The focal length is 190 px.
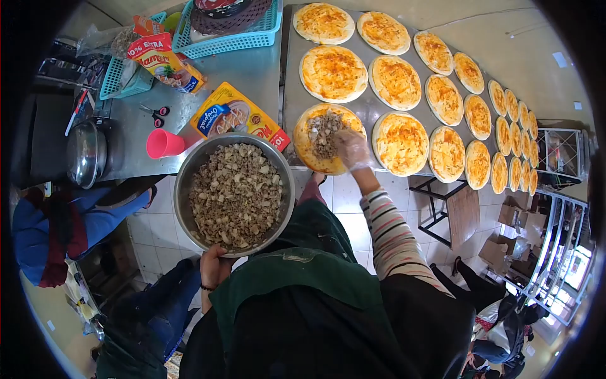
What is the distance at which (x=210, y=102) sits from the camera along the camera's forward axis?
1.403ft

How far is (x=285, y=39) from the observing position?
45.3 centimetres

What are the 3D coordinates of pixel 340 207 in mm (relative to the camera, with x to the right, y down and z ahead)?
(227, 72, 1309)

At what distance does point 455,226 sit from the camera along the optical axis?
0.89 m

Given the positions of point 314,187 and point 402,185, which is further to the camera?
point 402,185

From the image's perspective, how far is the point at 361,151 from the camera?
41.8 centimetres

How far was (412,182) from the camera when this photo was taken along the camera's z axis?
1.28 m

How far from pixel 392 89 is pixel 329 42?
9.51 inches

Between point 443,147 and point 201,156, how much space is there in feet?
2.40

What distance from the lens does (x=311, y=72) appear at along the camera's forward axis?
0.46 meters

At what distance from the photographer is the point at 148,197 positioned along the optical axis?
1.06 meters

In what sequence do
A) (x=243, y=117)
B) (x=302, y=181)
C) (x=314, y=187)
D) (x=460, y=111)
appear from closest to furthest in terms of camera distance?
(x=243, y=117) → (x=460, y=111) → (x=314, y=187) → (x=302, y=181)

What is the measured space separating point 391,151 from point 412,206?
3.164 ft

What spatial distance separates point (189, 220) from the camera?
374 millimetres

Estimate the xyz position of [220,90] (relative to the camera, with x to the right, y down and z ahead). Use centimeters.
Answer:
(-23.1, -28.8, 42.6)

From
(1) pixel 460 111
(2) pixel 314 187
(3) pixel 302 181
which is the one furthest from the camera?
(3) pixel 302 181

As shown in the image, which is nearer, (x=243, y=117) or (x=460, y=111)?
(x=243, y=117)

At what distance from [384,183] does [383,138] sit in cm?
82.3

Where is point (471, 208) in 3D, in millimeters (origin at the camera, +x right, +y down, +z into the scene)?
(997, 68, 857)

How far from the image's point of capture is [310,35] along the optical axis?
43.5 cm

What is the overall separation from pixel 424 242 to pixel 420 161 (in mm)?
1143

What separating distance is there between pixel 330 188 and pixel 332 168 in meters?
0.72

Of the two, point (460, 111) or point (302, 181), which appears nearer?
point (460, 111)
